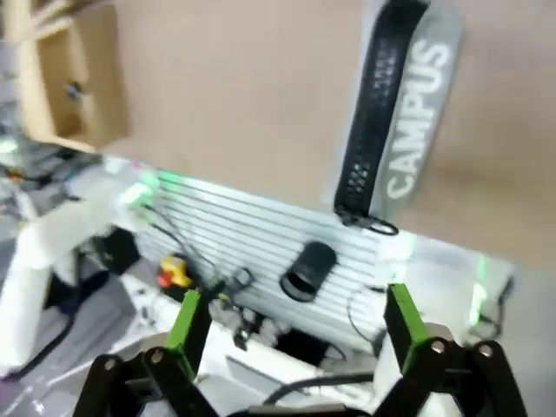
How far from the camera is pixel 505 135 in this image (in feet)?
0.763

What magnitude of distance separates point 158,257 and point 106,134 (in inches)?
24.33

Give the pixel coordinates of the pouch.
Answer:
(404, 114)

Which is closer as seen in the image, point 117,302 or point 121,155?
point 121,155

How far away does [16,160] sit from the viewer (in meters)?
1.580

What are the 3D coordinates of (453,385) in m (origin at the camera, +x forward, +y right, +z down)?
(0.081, 0.056, 0.055)

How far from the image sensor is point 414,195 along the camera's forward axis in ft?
1.039

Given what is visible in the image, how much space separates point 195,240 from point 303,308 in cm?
34.3

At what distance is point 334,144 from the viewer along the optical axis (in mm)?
336

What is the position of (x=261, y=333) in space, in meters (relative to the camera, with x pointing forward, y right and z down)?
(0.834, -0.045, 0.324)

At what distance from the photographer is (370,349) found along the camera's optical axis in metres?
0.711

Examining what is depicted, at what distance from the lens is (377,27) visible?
0.179 meters

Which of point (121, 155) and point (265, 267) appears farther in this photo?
point (265, 267)

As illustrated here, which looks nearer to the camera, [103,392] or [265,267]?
[103,392]

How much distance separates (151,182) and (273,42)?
1.963 ft

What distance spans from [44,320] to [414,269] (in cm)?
413.9

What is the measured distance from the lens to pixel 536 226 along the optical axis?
25.2 centimetres

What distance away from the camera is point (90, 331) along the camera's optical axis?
339.8 cm
